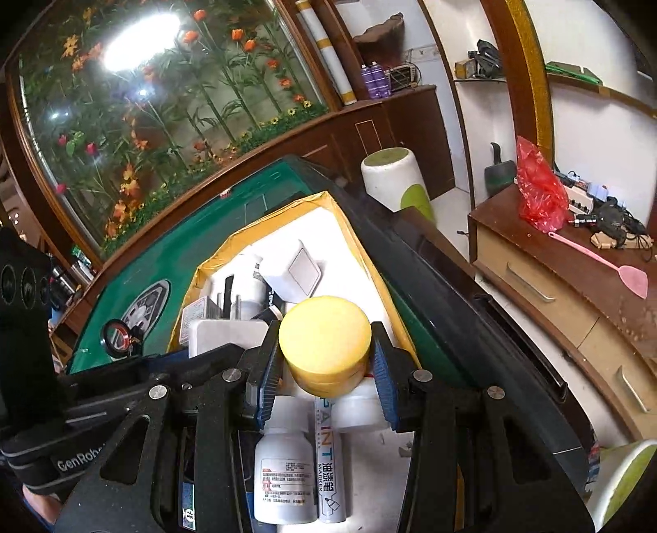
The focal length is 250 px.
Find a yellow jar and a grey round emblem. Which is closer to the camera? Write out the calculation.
Yellow jar: at (325, 342), depth ~ 10.1 cm
Grey round emblem: at (144, 306), depth ~ 39.6 cm
Compare the depths: 10.1 < 39.6
Closer to the camera: yellow jar
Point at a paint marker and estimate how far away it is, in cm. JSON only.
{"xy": [327, 455], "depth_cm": 11.2}
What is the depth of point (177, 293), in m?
0.37
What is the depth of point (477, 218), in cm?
78.9
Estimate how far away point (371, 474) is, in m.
0.10
